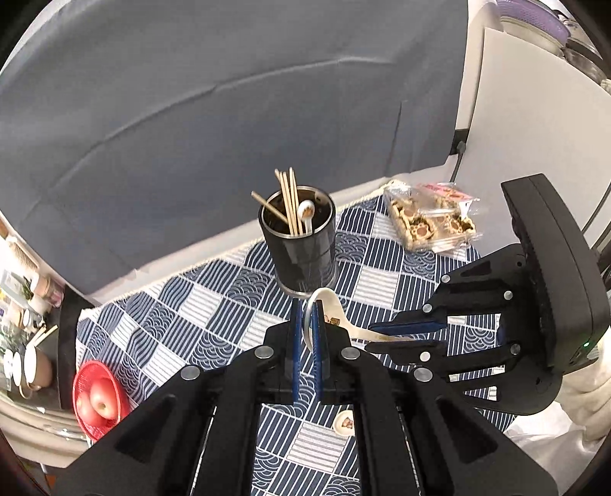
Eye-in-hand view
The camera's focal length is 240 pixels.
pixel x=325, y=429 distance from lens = 0.273 m
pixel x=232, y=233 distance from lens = 0.526 m
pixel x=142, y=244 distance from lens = 0.443 m
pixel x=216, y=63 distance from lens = 0.259 m
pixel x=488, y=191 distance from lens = 0.564 m
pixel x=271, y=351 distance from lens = 0.078 m
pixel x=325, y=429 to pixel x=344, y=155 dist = 0.518 m
